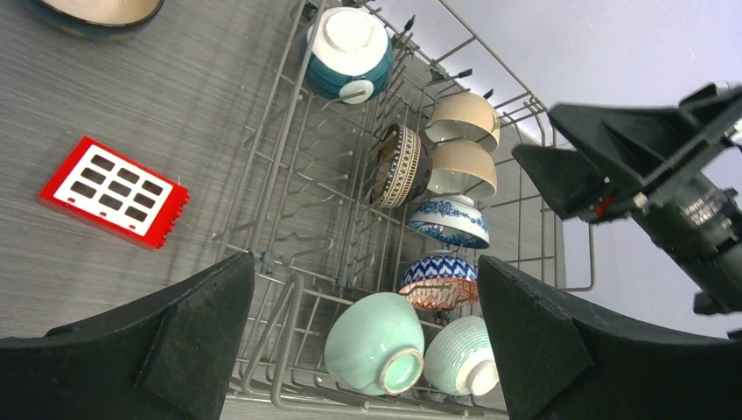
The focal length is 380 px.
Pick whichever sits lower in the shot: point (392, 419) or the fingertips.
point (392, 419)
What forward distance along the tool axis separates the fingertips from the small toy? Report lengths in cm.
14.2
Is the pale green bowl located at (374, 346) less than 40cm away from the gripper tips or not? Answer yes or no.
yes
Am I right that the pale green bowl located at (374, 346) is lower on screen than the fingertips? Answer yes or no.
yes
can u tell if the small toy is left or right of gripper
left
